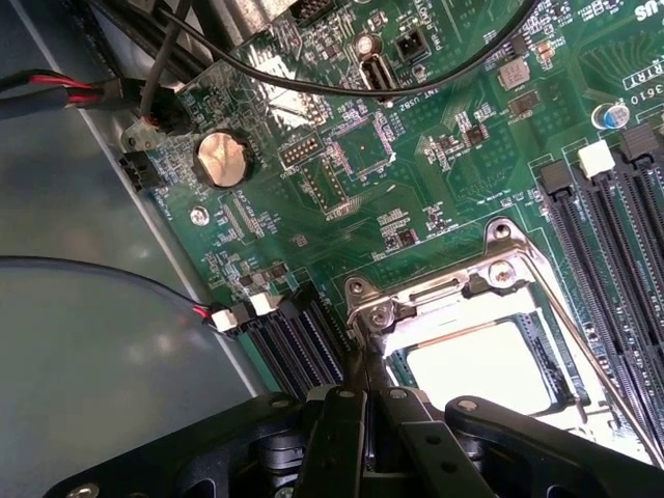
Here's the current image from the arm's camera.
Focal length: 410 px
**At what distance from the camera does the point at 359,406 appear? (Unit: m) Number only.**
0.10

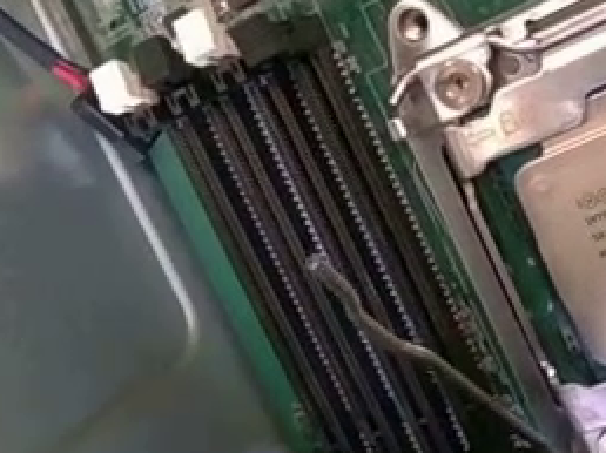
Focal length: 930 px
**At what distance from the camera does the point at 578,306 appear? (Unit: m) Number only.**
0.15

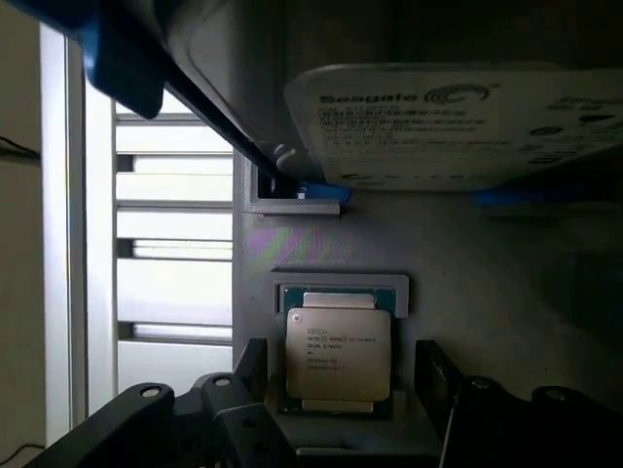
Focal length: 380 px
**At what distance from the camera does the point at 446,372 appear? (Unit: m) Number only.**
0.12

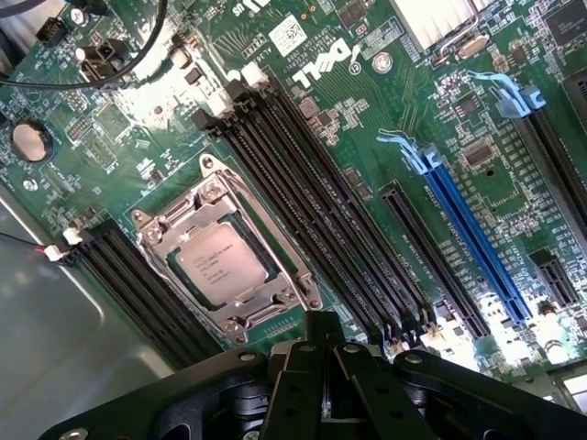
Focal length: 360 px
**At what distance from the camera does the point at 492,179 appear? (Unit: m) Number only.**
0.16

